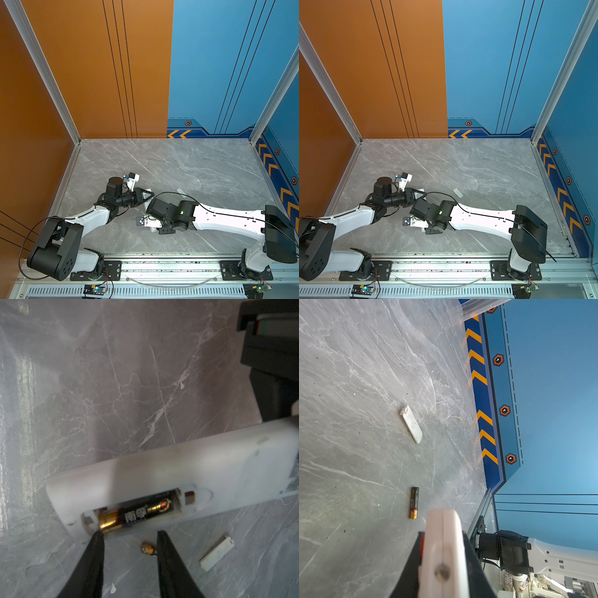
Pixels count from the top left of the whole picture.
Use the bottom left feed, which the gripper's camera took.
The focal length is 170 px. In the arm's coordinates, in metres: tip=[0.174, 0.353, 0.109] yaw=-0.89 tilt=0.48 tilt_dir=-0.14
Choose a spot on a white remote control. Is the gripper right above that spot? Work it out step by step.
White remote control: pixel (198, 465)
Going straight down, the gripper lands at: (130, 537)
Gap right in the picture ≈ 0.025 m
Gap up in the picture ≈ 0.042 m
Picture right, in the arm's axes = (cos(yaw), sin(yaw)) = (cos(-0.89), sin(-0.89)) = (0.629, -0.777)
Picture up, in the arm's axes = (-sin(yaw), cos(yaw)) = (0.777, 0.629)
Move = gap right × picture right + gap up × picture up = 0.025 × (0.629, -0.777) + 0.042 × (0.777, 0.629) = (0.048, 0.007) m
Goal = tip + move = (0.174, 0.353) + (0.048, 0.007) = (0.222, 0.360) m
Length of the move = √(0.048² + 0.007²) = 0.049 m
Lined up (within 0.02 m)? 0.049 ≥ 0.02, so no
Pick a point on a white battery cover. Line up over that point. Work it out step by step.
White battery cover: pixel (217, 553)
Going straight down, the gripper lands at: (130, 537)
Gap right in the picture ≈ 0.174 m
Gap up in the picture ≈ -0.130 m
Picture right, in the arm's axes = (cos(yaw), sin(yaw)) = (cos(-0.89), sin(-0.89)) = (0.629, -0.777)
Picture up, in the arm's axes = (-sin(yaw), cos(yaw)) = (0.777, 0.629)
Move = gap right × picture right + gap up × picture up = 0.174 × (0.629, -0.777) + (-0.130) × (0.777, 0.629) = (0.008, -0.217) m
Goal = tip + move = (0.174, 0.353) + (0.008, -0.217) = (0.182, 0.136) m
Length of the move = √(0.008² + (-0.217)²) = 0.217 m
Lined up already (within 0.02 m)? 0.217 ≥ 0.02, so no
